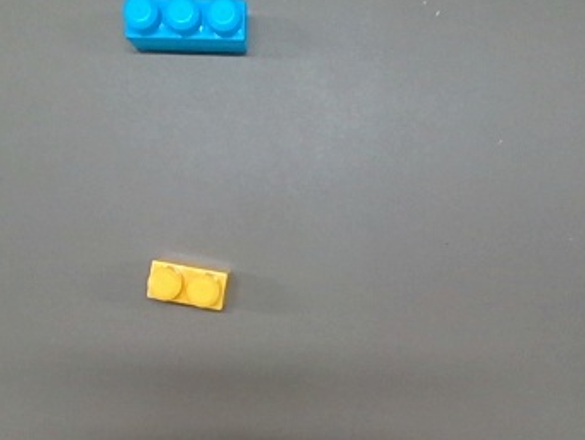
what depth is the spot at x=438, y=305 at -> Roughly 57.7 centimetres.
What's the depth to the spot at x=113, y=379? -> Around 57.3 centimetres.
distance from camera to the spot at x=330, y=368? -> Close to 57.6 centimetres.
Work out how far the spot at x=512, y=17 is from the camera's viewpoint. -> Roughly 57.7 centimetres.
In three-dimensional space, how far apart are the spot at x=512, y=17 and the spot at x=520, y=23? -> Approximately 0.8 centimetres.
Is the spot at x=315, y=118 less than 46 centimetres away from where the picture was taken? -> No.
